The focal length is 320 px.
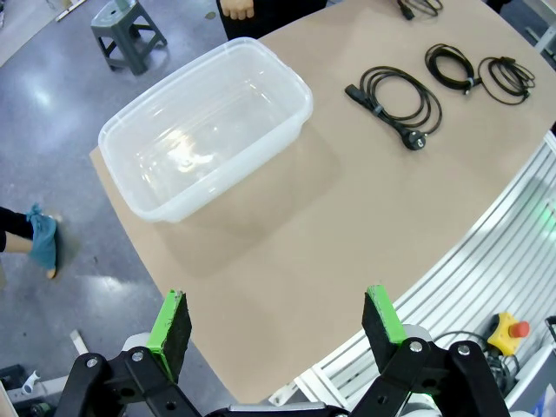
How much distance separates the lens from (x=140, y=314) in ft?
4.479

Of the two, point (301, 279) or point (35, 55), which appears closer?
point (301, 279)

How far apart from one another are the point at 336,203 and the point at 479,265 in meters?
0.415

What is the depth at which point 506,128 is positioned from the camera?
1.859 ft

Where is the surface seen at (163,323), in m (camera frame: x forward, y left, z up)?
(0.113, 0.044, -0.042)

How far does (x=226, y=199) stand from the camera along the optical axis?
0.550 meters

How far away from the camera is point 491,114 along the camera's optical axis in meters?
0.577

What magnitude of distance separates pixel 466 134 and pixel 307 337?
514 millimetres

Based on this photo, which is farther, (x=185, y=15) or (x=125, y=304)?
(x=185, y=15)

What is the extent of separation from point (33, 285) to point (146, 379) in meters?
1.964

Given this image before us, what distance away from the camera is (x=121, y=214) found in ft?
1.813

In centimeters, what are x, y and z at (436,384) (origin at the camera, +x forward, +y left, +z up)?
(8.8, -5.5, -5.9)

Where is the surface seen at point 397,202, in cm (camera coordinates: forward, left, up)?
(53.4, -21.5, 2.1)

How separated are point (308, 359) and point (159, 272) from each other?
29.4 cm

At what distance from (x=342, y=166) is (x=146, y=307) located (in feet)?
4.019

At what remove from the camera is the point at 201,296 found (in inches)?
19.98

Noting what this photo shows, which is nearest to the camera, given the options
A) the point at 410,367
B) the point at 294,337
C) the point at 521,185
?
the point at 410,367

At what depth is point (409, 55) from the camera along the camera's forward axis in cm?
62.3

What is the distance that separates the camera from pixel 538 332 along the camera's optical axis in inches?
22.78

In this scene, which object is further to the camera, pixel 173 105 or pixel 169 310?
pixel 173 105

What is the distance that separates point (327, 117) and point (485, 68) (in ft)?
1.542

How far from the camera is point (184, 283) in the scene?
1.687 feet

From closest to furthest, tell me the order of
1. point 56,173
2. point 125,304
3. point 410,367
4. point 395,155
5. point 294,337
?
1. point 410,367
2. point 294,337
3. point 395,155
4. point 125,304
5. point 56,173
